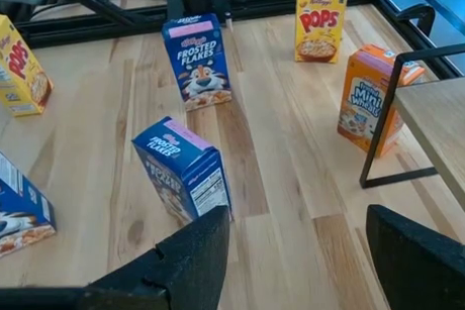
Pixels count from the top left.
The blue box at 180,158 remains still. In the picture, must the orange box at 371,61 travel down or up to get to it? down
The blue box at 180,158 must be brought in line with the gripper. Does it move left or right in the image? right
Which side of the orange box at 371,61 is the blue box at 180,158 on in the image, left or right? left
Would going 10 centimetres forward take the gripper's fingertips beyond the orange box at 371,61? nope
